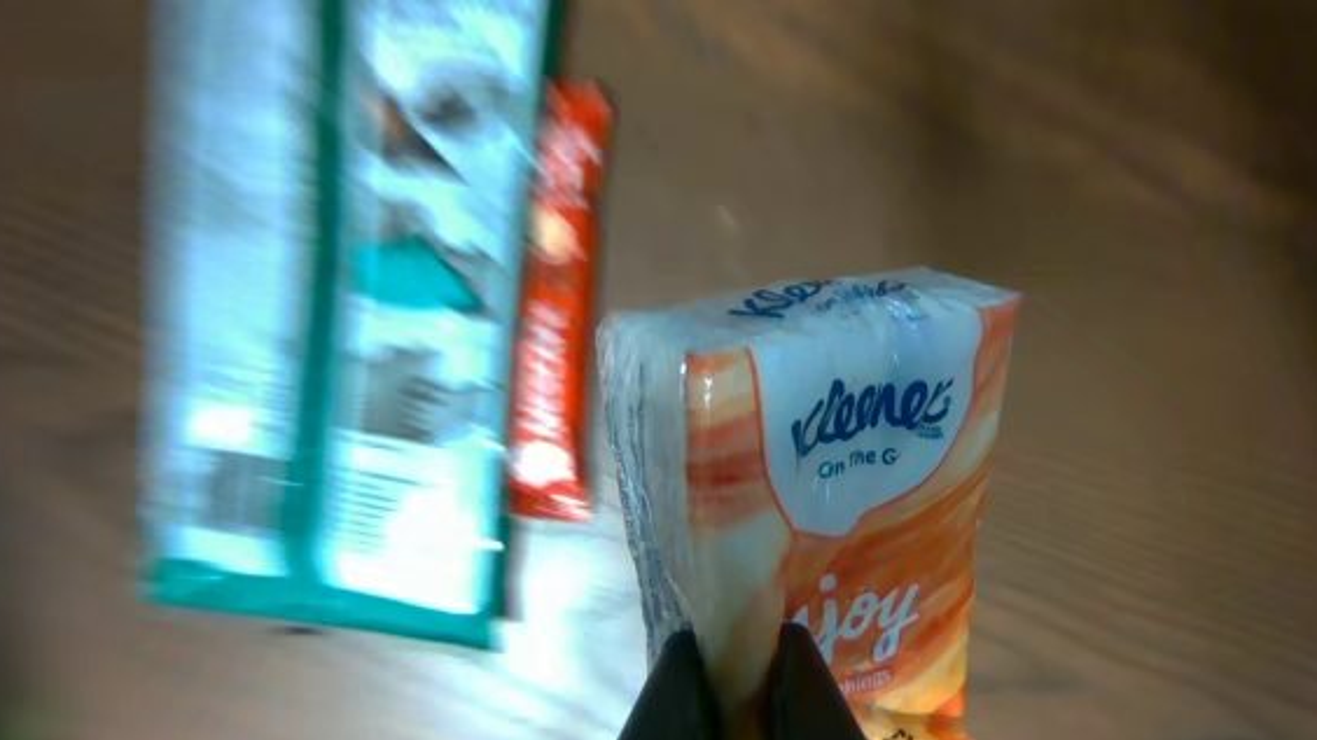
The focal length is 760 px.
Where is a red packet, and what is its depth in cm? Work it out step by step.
Position in the image: (549, 421)
Opposite edges: (548, 516), (573, 83)
Size in pixels = √((573 - 548)² + (516 - 83)²) = 434 px
True size ≈ 15.8 cm
Distance = focal length × true size / size in pixels = 760 × 15.8 / 434 = 27.7 cm
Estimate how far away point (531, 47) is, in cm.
25.8
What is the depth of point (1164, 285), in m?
0.276
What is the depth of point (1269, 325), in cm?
27.7
